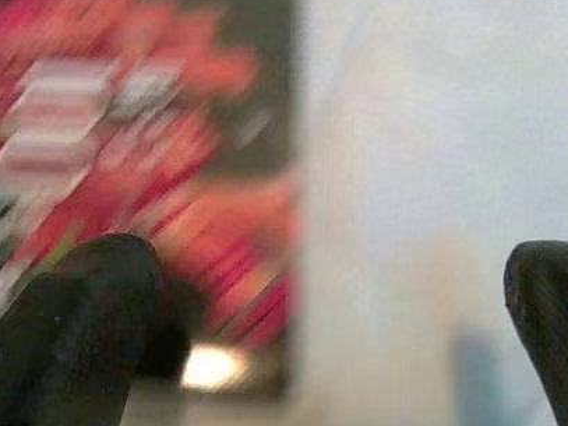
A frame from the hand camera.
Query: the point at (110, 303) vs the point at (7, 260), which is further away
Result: point at (7, 260)
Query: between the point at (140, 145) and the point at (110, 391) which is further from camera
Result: point at (140, 145)
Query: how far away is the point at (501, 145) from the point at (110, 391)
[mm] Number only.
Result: 125
